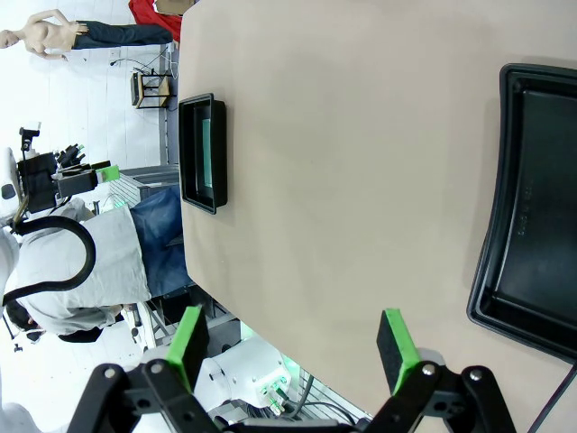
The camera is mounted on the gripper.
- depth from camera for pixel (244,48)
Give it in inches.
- 16.4 in
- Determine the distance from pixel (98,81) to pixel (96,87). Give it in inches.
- 2.4 in
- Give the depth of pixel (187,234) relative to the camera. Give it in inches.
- 26.6 in
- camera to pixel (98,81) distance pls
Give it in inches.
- 98.3 in
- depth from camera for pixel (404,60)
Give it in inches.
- 9.8 in
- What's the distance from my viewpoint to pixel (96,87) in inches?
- 98.1 in
